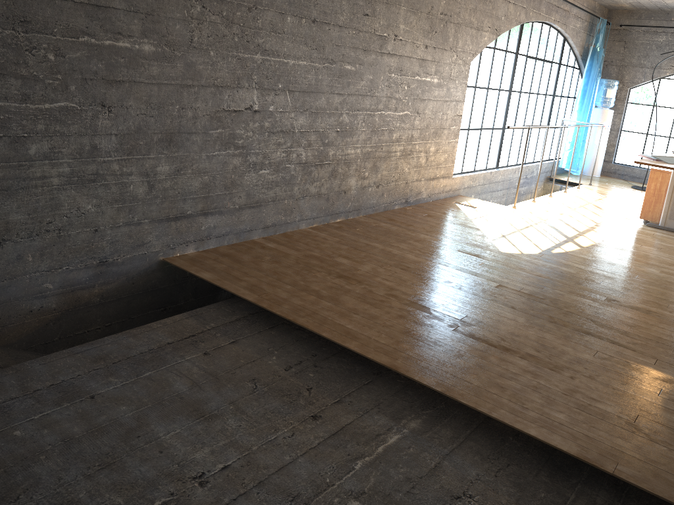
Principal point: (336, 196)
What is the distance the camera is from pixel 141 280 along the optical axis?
3252mm

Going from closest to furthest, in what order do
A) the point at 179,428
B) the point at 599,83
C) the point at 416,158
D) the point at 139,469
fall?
the point at 139,469, the point at 179,428, the point at 416,158, the point at 599,83

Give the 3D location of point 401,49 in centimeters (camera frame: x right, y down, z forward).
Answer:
(52, -120, 475)

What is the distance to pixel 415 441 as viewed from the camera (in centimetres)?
206

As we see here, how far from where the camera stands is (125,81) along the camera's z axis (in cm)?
291

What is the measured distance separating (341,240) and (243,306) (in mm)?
1213

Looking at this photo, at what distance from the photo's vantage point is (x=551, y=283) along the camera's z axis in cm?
369

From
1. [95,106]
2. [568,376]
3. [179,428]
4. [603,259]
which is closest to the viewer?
[179,428]

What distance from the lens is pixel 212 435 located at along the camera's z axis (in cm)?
196

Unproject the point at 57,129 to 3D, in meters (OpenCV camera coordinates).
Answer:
(-1.30, -0.31, 2.69)

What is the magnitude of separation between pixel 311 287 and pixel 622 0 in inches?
278

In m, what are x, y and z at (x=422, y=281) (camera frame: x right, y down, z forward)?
(0.51, 0.51, 3.45)

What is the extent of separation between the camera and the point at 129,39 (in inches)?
113

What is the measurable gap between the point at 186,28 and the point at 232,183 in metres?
0.98

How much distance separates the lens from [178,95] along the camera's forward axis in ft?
10.4

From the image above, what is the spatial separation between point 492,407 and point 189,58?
230 centimetres

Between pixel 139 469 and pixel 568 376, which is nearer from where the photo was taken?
pixel 139 469

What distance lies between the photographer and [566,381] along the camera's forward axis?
245 cm

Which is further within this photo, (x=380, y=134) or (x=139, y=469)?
(x=380, y=134)

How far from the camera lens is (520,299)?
335 centimetres

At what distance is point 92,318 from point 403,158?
2986 millimetres

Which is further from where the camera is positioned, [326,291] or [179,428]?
[326,291]

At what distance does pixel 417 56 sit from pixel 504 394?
3.33 metres
